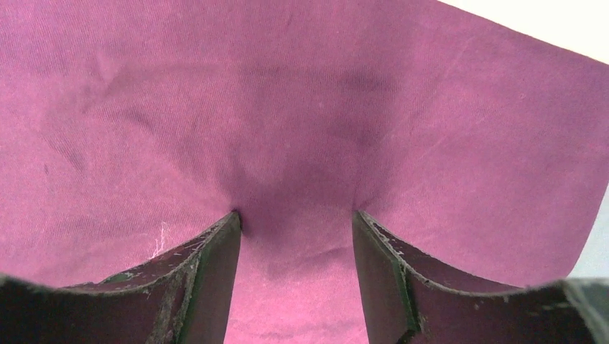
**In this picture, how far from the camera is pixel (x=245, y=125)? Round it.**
Around 0.14 meters

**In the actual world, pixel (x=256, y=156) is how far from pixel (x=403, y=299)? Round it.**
Around 0.09 meters

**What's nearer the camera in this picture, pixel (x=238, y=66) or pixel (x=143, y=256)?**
Pixel (x=238, y=66)

